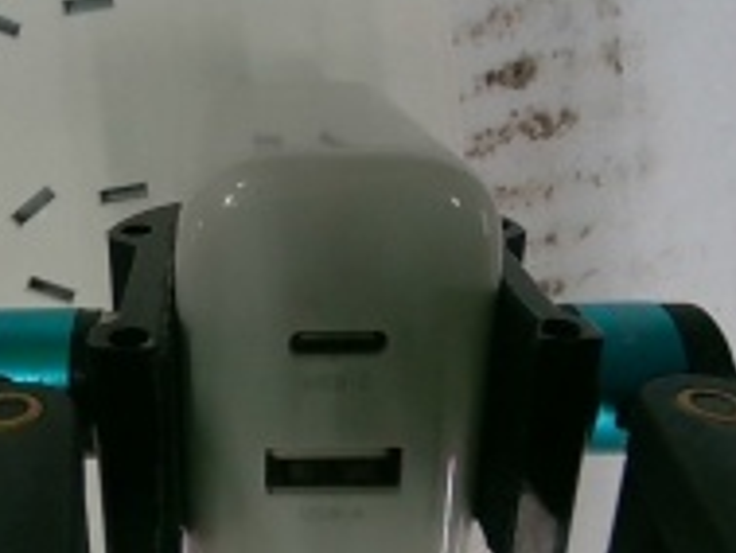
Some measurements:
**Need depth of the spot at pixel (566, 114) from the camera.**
17.5 centimeters

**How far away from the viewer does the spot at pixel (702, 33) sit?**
17.9 centimeters

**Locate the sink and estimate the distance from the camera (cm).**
no sink in view

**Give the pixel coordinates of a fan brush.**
not found

